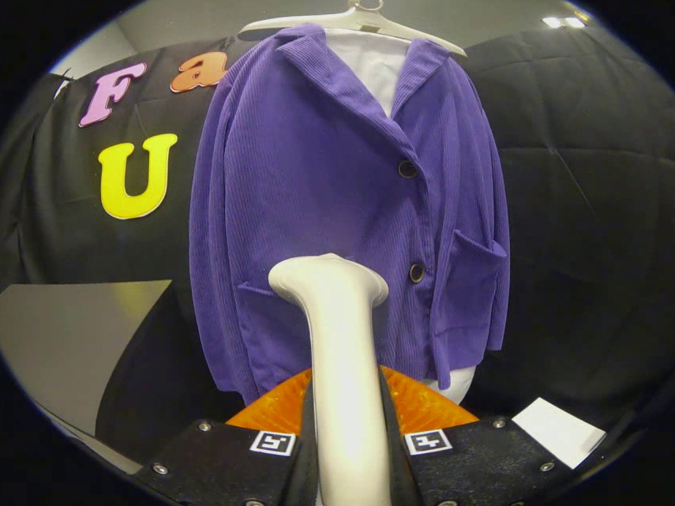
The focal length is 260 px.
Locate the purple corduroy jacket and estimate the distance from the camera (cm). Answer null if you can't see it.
<327, 201>, 25.6 cm
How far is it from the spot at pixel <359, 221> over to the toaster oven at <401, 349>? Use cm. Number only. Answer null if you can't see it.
null
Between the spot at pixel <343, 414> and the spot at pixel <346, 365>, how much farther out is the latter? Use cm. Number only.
2.4
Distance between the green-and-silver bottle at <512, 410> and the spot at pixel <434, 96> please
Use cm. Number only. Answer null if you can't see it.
null
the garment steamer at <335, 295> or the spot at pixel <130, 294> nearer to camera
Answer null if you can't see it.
garment steamer at <335, 295>
